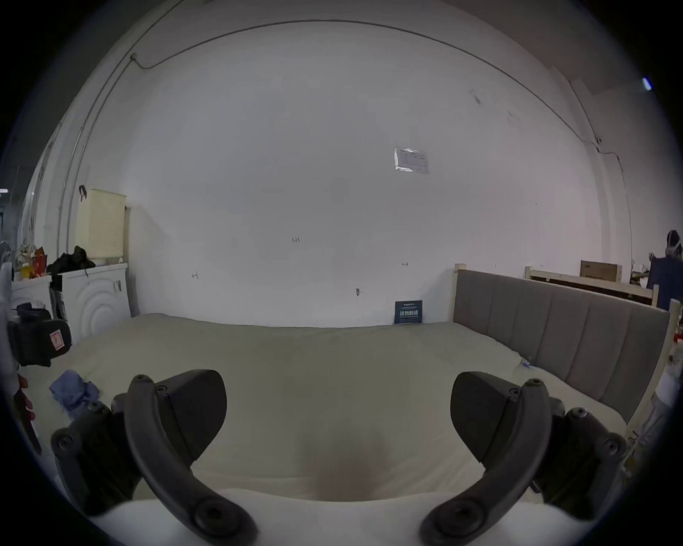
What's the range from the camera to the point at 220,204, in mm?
982

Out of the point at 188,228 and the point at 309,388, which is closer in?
point at 309,388

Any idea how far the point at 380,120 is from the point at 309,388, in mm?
1419

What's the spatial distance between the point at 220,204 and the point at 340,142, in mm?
777

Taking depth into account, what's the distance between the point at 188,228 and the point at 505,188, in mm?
2233

